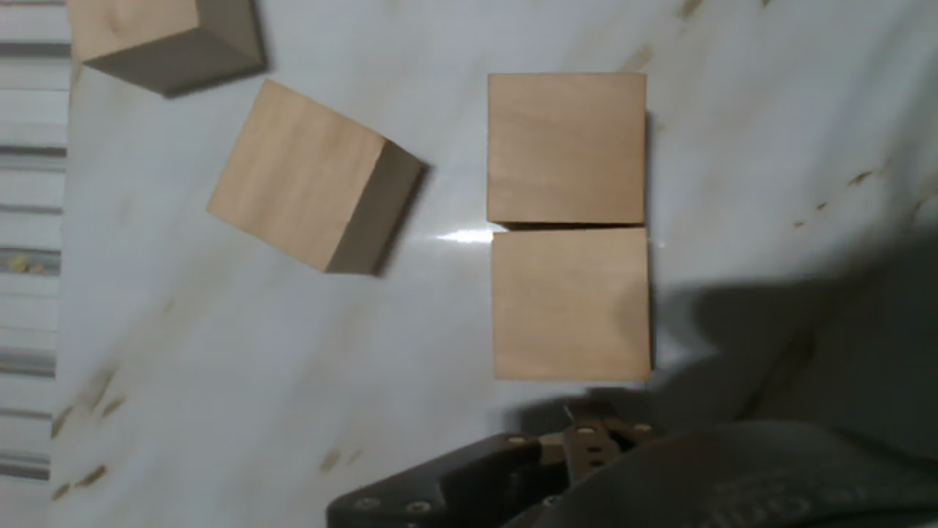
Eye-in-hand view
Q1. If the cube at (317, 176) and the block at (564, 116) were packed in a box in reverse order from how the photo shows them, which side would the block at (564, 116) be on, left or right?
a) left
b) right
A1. a

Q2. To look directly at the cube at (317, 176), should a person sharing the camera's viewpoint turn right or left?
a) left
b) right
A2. a

